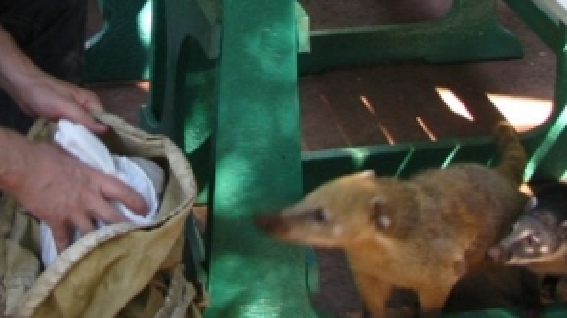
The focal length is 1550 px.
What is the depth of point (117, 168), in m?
2.648
